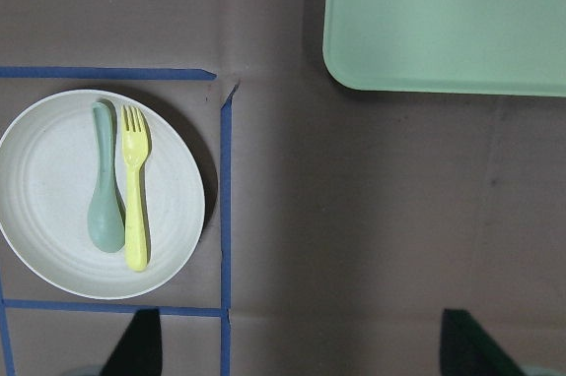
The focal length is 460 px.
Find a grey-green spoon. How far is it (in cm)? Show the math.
Position in the image: (106, 231)
Opposite edges: (92, 108), (108, 251)
Apparent span = √((108 - 92)² + (251 - 108)²) = 144 px
Actual span ≈ 14.4 cm
Depth = focal length · actual span / apparent span = 460 · 14.4 / 144 = 46.0 cm
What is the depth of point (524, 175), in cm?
42.2
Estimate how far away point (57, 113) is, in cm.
42.2
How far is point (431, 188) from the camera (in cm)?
43.1
